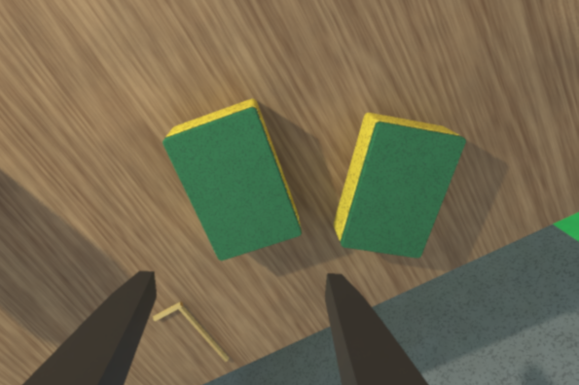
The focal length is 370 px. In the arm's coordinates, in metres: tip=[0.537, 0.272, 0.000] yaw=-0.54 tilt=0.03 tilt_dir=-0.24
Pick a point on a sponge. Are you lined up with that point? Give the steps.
Sponge: pixel (234, 180)
Going straight down, the gripper lands at: (245, 194)
Gap right in the picture ≈ -0.008 m
Gap up in the picture ≈ 0.011 m
Picture right, in the arm's axes = (cos(yaw), sin(yaw)) = (cos(-0.54), sin(-0.54)) = (0.858, -0.514)
Picture up, in the arm's axes = (-sin(yaw), cos(yaw)) = (0.514, 0.858)
Move = gap right × picture right + gap up × picture up = -0.008 × (0.858, -0.514) + 0.011 × (0.514, 0.858) = (-0.001, 0.014) m
New position = tip + move = (0.537, 0.272) + (-0.001, 0.014) = (0.536, 0.286) m
Length of the move = √((-0.001)² + 0.014²) = 0.014 m
Lined up (within 0.02 m)? 0.014 < 0.02, so yes
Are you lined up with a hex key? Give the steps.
Hex key: pixel (195, 325)
Going straight down, the gripper lands at: (245, 194)
Gap right in the picture ≈ -0.046 m
Gap up in the picture ≈ -0.138 m
Picture right, in the arm's axes = (cos(yaw), sin(yaw)) = (cos(-0.54), sin(-0.54)) = (0.858, -0.514)
Picture up, in the arm's axes = (-sin(yaw), cos(yaw)) = (0.514, 0.858)
Move = gap right × picture right + gap up × picture up = -0.046 × (0.858, -0.514) + (-0.138) × (0.514, 0.858) = (-0.110, -0.095) m
New position = tip + move = (0.537, 0.272) + (-0.110, -0.095) = (0.427, 0.177) m
Length of the move = √((-0.110)² + (-0.095)²) = 0.145 m
Lined up (within 0.02 m)? 0.145 ≥ 0.02, so no
